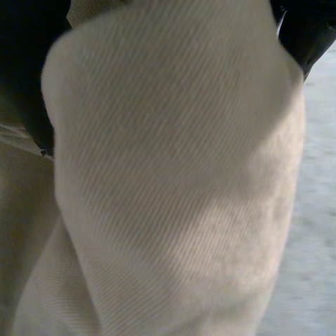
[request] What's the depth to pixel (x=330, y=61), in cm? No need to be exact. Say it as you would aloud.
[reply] sixty centimetres
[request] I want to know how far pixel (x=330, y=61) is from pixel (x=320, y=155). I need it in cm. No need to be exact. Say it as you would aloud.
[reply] twenty-two centimetres
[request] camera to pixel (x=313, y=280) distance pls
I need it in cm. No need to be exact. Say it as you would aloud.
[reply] forty-six centimetres
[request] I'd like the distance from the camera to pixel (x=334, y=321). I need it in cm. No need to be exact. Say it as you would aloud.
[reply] forty-four centimetres
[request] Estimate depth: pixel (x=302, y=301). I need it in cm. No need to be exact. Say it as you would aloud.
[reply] forty-five centimetres
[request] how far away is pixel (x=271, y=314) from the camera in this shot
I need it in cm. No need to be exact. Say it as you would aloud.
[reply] forty-four centimetres
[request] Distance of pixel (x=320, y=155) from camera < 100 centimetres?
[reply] yes
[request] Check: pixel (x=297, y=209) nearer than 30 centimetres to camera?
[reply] no
